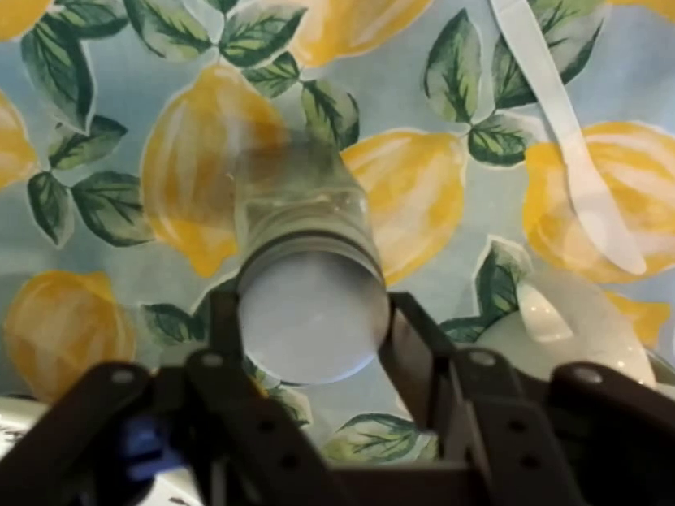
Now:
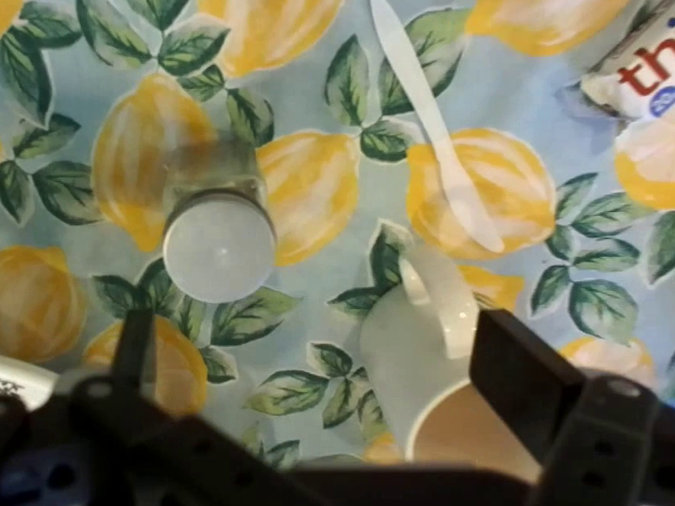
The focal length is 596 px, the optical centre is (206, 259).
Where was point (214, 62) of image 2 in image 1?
[286, 48]
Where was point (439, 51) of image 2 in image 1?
[571, 26]
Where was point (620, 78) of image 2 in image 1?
out of view
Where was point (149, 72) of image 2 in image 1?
[209, 63]
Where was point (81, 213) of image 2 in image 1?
[128, 232]
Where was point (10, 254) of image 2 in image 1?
[47, 280]
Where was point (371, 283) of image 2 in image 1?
[477, 311]
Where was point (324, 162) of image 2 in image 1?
[421, 166]
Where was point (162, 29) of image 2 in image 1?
[224, 11]
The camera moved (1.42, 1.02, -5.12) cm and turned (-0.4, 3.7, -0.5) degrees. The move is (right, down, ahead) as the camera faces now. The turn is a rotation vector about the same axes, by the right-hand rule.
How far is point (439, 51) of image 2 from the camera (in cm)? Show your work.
Same point in image 1: (571, 26)
Lens distortion: small
With the camera's turn undone = (571, 26) rotated by (0.4, -3.7, 0.5) degrees = (523, 33)
Shift in x = 523 - 439 = 84 px
Pixels from centre = 523 - 206 = 317 px
Depth = (focal length * move right - pixels from centre * move ahead) / shift = (596 * 1.42 - 317 * (-5.12)) / 84 = (846.32 - (-1623.04)) / 84 = 2469.36 / 84 = 29.4 cm
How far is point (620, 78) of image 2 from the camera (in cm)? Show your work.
Same point in image 1: out of view, so can't triangulate
Depth ≈ 28.2 cm
